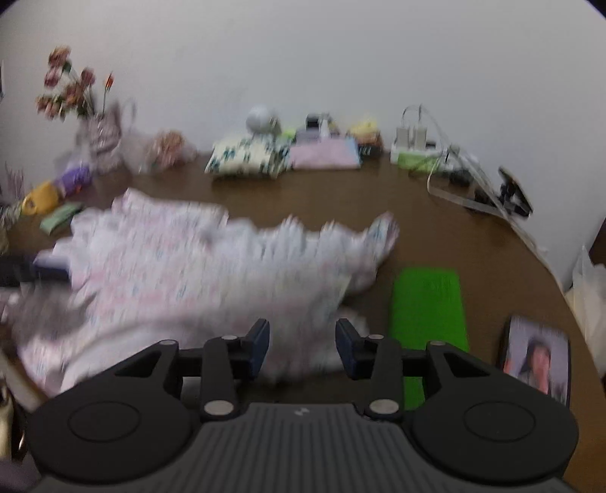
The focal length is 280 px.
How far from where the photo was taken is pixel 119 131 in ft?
2.830

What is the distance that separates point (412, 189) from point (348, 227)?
0.188 m

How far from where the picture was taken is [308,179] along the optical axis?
53.2cm

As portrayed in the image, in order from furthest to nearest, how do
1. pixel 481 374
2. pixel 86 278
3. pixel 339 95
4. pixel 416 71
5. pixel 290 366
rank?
pixel 339 95 > pixel 416 71 > pixel 86 278 > pixel 290 366 > pixel 481 374

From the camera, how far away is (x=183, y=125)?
812 millimetres

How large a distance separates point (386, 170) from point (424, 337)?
1.526 ft

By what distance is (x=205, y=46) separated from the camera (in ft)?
2.090

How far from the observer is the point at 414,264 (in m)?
0.297

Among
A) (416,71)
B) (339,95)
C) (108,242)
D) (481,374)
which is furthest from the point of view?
(339,95)

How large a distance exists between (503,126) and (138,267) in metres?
0.849

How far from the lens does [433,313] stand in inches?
7.67

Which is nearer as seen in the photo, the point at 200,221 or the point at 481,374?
the point at 481,374

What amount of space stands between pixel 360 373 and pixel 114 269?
1.119ft

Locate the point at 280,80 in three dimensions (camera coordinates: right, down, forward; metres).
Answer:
(-0.066, -0.485, 0.667)

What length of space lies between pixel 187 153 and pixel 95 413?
85.5 centimetres

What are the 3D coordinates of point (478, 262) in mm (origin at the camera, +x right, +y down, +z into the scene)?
(209, 6, 292)

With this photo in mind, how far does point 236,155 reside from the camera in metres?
0.529

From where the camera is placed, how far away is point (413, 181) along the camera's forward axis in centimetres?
50.7

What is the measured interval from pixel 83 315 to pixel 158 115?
0.841m

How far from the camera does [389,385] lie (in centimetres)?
6.3

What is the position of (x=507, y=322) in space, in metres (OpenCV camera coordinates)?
(0.181, 0.058, 0.199)

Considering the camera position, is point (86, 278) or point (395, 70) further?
point (395, 70)

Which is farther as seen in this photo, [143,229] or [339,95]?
[339,95]
